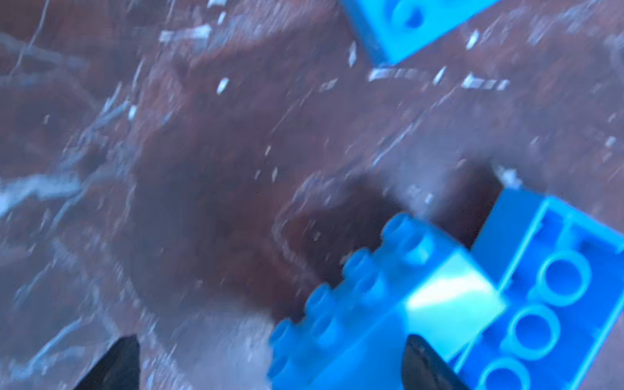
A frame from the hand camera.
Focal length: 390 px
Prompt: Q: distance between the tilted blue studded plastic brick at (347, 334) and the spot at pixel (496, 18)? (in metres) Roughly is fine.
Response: About 0.10 m, straight-line.

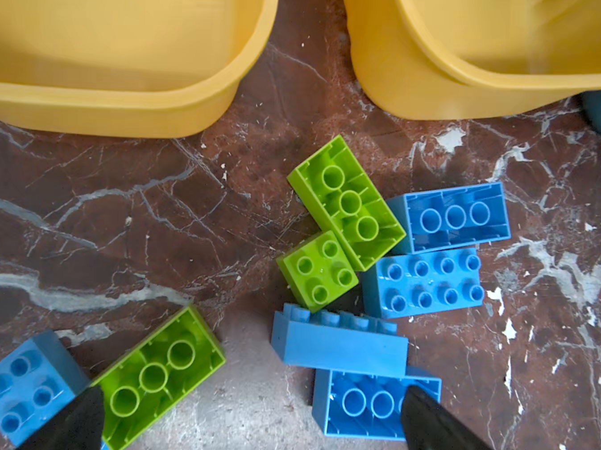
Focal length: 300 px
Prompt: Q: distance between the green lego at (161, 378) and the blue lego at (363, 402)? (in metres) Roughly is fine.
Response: About 0.10 m, straight-line.

